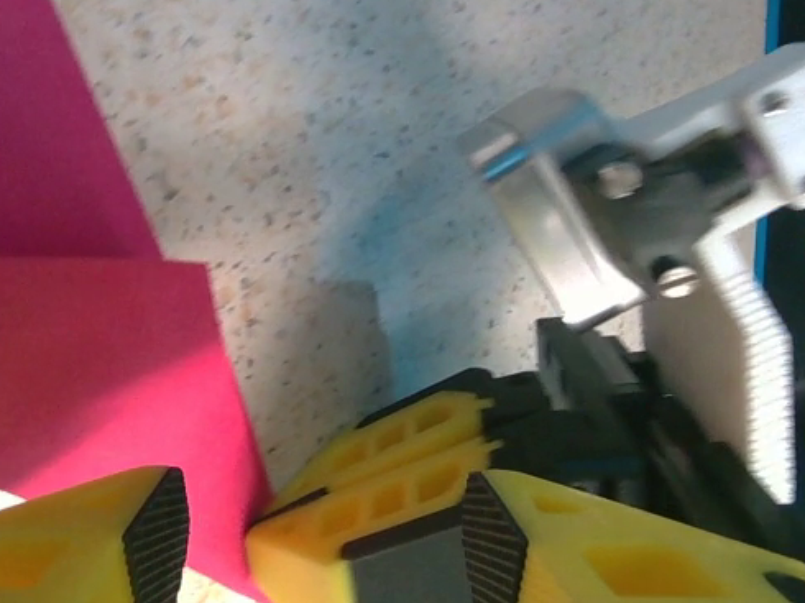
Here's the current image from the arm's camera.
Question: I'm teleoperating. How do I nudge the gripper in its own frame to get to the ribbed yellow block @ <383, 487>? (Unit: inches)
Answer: The gripper should go 0.5 inches to the right, 1.3 inches down and 1.3 inches forward.

